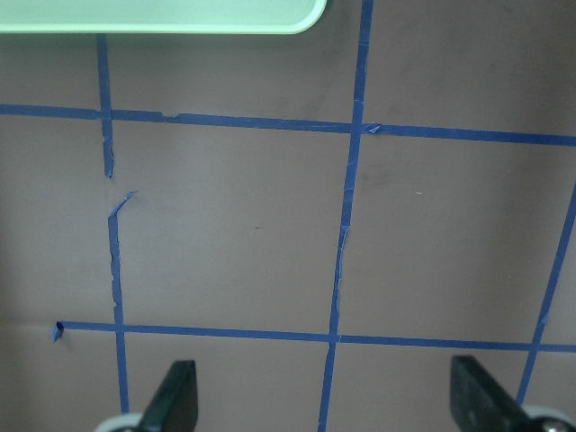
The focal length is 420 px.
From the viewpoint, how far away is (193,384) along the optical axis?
0.463 feet

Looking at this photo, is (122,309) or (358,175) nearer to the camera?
(358,175)

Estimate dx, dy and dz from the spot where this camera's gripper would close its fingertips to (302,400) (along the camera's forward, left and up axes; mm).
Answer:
(343, -4, -163)

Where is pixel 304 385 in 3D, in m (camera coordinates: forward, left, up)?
(0.496, -0.018, -0.200)

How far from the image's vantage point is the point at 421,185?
42.5 centimetres

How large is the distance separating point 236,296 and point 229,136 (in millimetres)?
174

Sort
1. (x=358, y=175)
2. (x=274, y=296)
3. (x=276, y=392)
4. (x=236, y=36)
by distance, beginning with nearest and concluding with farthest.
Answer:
(x=236, y=36)
(x=358, y=175)
(x=274, y=296)
(x=276, y=392)

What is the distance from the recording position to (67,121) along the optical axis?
0.40 metres

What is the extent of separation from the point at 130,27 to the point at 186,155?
0.399 feet

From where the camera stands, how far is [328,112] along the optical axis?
1.321 feet

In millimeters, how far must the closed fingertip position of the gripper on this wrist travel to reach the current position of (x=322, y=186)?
280

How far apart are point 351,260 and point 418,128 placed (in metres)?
0.15

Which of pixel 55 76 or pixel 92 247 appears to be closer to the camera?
pixel 55 76

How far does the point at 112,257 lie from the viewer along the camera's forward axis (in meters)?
0.45

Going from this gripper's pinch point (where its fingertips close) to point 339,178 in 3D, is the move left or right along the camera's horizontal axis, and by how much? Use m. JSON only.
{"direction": "right", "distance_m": 0.039}

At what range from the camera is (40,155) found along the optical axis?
0.41 meters

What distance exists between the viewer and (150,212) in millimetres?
431

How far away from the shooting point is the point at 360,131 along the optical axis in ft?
1.34

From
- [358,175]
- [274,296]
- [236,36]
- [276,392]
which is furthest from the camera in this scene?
[276,392]

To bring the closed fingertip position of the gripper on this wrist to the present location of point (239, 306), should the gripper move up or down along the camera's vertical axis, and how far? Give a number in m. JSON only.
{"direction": "down", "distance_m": 0.041}

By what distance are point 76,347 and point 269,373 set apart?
224 millimetres

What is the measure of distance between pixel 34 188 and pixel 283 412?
1.235 ft

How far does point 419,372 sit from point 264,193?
0.28 m

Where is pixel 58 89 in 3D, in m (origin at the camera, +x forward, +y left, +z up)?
(0.394, 0.219, 0.121)

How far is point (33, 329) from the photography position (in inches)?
18.53

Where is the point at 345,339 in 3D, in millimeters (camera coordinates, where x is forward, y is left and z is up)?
(478, -64, -140)
